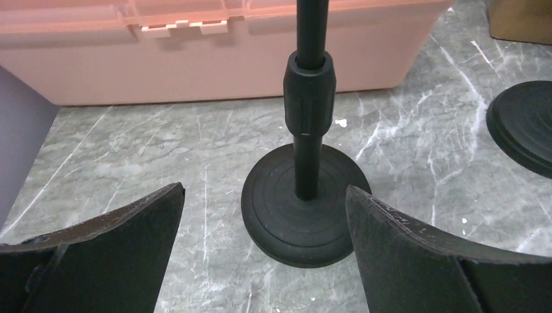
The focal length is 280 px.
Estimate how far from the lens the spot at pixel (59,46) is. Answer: 24.2 centimetres.
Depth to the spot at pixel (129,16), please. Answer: 21.3 centimetres.
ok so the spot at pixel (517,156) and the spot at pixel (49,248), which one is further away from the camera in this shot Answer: The spot at pixel (517,156).
